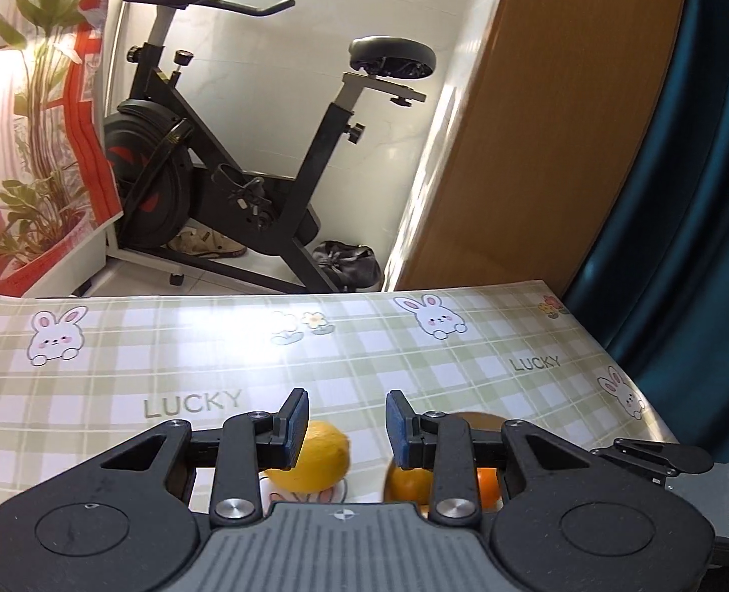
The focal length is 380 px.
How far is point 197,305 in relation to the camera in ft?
1.26

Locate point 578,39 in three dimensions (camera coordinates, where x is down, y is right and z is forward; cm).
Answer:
(-38.6, 32.6, 39.7)

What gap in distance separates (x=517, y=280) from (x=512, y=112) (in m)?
0.31

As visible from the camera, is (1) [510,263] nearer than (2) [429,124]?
Yes

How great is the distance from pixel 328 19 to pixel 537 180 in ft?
2.67

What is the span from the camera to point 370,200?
1228 mm

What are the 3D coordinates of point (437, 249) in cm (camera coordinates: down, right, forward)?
(-8.2, 12.7, 65.0)

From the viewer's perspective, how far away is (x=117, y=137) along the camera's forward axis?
851mm

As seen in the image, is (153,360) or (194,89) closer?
(153,360)

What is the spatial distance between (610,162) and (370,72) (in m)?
0.54

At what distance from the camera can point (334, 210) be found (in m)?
1.25

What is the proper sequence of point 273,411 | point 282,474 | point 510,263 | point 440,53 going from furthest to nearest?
point 440,53 → point 510,263 → point 273,411 → point 282,474

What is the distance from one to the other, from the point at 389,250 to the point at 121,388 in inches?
43.98

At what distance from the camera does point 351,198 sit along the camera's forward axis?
48.23 inches

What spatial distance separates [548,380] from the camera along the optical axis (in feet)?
1.38

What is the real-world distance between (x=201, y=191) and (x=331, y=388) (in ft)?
2.88

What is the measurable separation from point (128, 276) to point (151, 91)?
0.59 metres

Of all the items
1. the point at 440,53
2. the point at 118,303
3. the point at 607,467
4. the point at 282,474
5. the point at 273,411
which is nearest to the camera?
the point at 607,467

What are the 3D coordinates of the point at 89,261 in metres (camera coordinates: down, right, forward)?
(-0.111, -0.815, 0.898)

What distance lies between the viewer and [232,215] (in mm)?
1019

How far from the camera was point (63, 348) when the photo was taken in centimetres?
28.2

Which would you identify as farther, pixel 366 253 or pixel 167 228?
pixel 366 253

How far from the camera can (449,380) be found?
0.39m
